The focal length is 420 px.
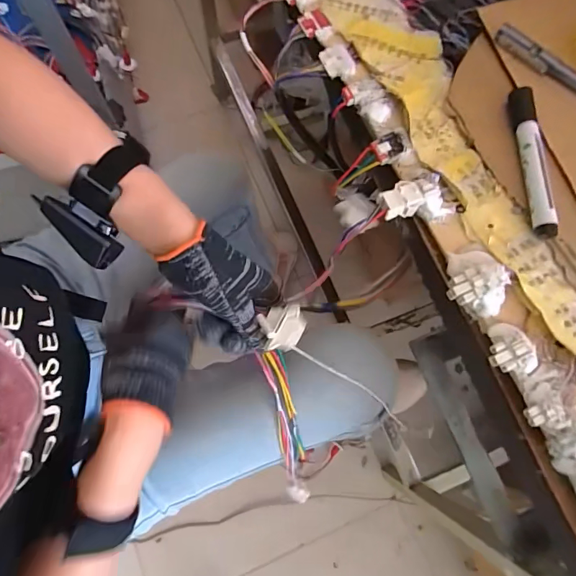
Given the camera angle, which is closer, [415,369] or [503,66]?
[503,66]

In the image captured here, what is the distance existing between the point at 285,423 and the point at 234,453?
72 millimetres

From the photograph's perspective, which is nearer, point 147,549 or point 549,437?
point 549,437

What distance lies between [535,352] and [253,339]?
0.728 ft

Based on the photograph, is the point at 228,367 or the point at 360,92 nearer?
the point at 360,92

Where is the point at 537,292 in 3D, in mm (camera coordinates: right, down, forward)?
(189, 3, 315)

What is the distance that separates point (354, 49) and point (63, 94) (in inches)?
9.87

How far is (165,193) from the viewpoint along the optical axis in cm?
33.0

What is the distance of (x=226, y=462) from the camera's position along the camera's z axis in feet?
1.40

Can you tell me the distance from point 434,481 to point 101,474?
68.7cm

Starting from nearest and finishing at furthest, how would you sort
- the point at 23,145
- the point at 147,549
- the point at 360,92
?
the point at 23,145 < the point at 360,92 < the point at 147,549

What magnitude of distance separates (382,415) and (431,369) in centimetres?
9.9

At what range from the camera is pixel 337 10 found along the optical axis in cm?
39.6

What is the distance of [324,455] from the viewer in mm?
1009

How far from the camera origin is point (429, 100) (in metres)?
0.36

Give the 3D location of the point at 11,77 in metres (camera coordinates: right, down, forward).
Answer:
(-0.194, -0.148, 0.292)

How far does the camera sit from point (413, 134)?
0.35m

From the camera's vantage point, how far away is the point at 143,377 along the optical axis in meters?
0.33

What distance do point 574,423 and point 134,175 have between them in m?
0.37

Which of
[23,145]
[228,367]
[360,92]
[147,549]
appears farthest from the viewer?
[147,549]

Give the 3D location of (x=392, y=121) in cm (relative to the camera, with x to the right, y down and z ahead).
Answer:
(9.1, -14.4, 36.1)

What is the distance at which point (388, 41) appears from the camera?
38.2 centimetres

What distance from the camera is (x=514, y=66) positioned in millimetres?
377
